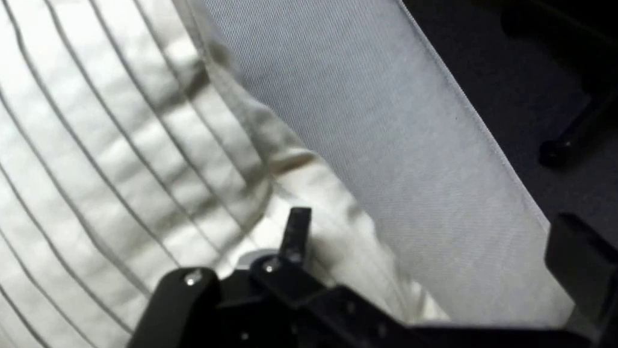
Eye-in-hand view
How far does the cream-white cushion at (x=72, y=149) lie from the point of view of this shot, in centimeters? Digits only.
16.7

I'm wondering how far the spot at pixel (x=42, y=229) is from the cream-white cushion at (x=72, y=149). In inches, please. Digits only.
1.2

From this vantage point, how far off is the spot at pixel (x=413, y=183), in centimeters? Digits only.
34.6

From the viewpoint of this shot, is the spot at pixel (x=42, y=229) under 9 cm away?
no

